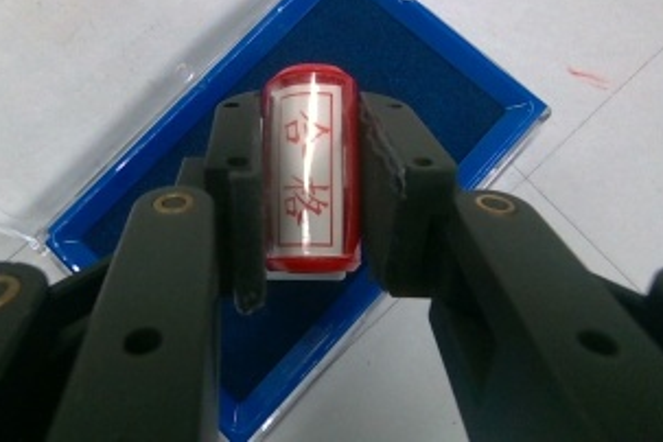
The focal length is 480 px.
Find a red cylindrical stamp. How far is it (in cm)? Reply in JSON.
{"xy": [309, 99], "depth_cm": 10.7}
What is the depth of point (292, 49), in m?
0.149
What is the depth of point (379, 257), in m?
0.093
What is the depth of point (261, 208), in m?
0.087
